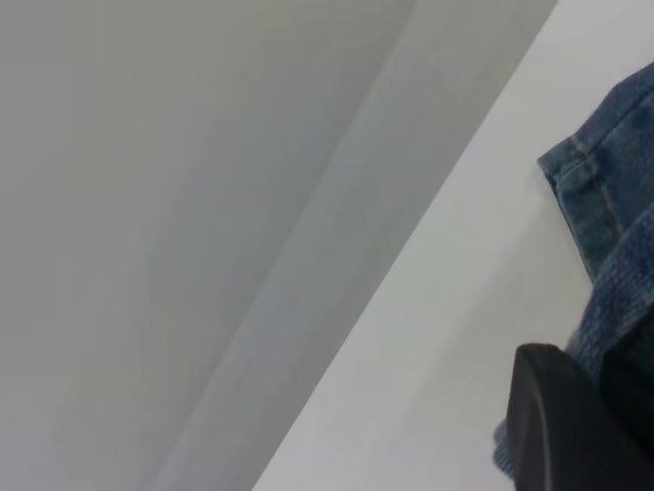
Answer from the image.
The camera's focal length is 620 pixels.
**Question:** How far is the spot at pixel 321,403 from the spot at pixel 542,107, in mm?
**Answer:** 191

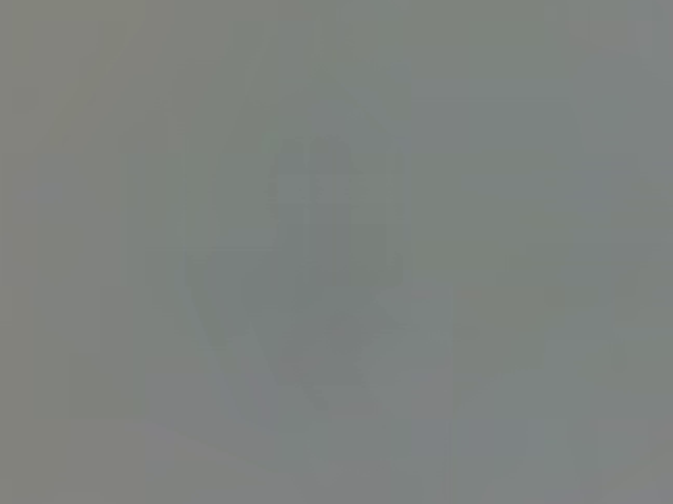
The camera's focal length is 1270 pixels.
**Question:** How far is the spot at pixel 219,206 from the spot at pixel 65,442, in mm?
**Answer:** 121

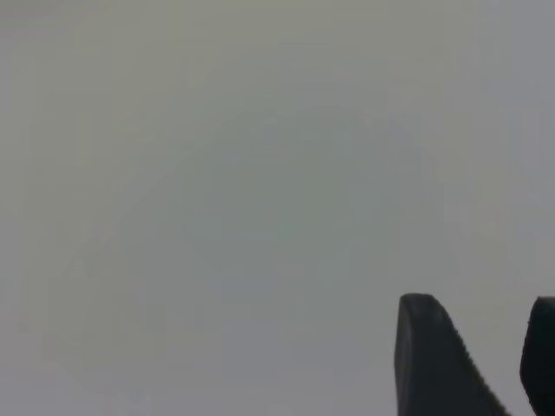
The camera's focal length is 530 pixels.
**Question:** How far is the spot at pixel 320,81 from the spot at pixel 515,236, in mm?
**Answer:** 176

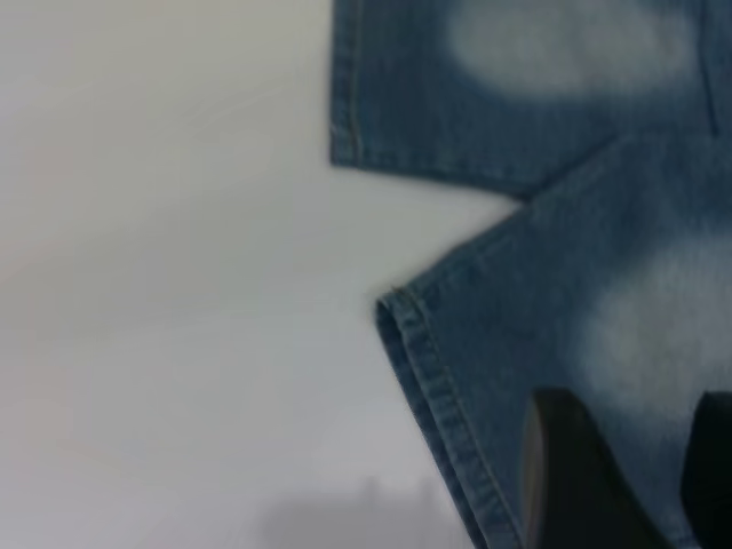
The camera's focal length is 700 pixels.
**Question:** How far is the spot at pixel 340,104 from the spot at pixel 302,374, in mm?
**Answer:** 182

